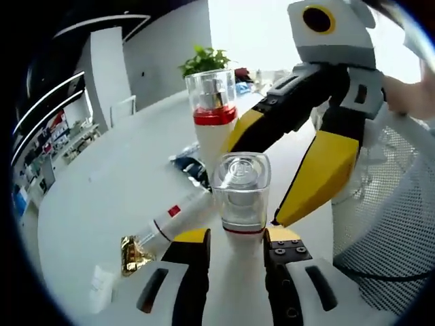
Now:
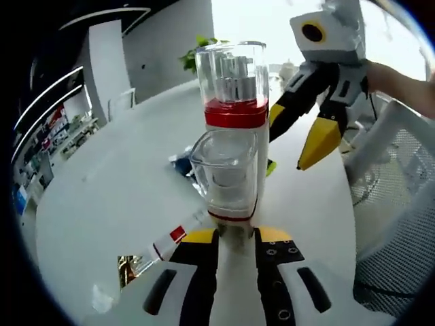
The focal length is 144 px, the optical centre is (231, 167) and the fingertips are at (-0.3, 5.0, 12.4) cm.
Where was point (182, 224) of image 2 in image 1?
[178, 203]
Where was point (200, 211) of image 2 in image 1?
[193, 195]
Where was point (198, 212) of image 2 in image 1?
[191, 195]
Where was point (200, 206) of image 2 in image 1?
[193, 192]
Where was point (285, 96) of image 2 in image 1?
[266, 100]
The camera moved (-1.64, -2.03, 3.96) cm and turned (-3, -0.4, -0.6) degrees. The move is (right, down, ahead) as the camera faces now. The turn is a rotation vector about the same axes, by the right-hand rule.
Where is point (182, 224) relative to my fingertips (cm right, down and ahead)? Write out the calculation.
Same point in image 1: (178, 203)
Lens distortion: small
Corrected for the turn = (178, 203) rotated by (3, 0.4, 0.6) degrees = (179, 194)
Parallax in y = 194 - 224 = -30 px
Pixels from centre = 194 - 167 = 27 px
Depth = (focal length * move down - pixels from centre * move ahead) / parallax = (144 * (-2.03) - 27 * 3.96) / (-30) = (-292.32 - 106.92) / (-30) = -399.24 / (-30) = 13.3 cm
Right of the camera: about -5.0 cm
Down from the camera: about 5.9 cm
From the fingertips = (right, down, depth) - fingertips = (-5.0, 5.9, 13.3) - (-0.3, 5.0, 12.4) = (-4.7, 0.9, 0.9) cm
Between the fingers? maybe
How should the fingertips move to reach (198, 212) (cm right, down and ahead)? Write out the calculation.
Same point in image 1: (191, 195)
Lens distortion: small
Corrected for the turn = (191, 195) rotated by (3, 0.4, 0.6) degrees = (192, 187)
Parallax in y = 187 - 212 = -25 px
Pixels from centre = 187 - 167 = 20 px
Depth = (focal length * move down - pixels from centre * move ahead) / parallax = (144 * (-2.03) - 20 * 3.96) / (-25) = (-292.32 - 79.2) / (-25) = -371.52 / (-25) = 14.9 cm
Right of the camera: about -3.5 cm
Down from the camera: about 4.9 cm
From the fingertips = (right, down, depth) - fingertips = (-3.5, 4.9, 14.9) - (-0.3, 5.0, 12.4) = (-3.2, -0.1, 2.5) cm
Between the fingers? no
